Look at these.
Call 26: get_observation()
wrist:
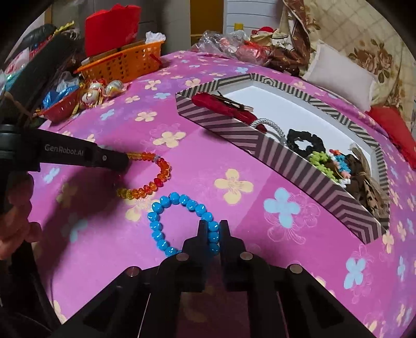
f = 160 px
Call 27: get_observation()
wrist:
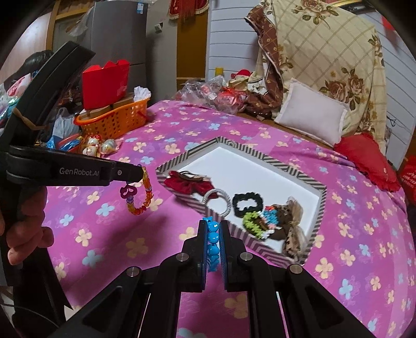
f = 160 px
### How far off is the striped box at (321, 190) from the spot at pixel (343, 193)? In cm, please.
12.9 cm.

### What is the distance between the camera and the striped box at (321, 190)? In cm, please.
31.8 cm.

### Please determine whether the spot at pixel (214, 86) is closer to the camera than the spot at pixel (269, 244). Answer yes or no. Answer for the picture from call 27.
No.

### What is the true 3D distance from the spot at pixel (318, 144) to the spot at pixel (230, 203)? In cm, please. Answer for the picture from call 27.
68.9 cm.

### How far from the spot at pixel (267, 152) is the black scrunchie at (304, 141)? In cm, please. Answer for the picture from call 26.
9.8 cm.

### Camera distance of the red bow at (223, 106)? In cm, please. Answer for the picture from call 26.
15.9 cm.

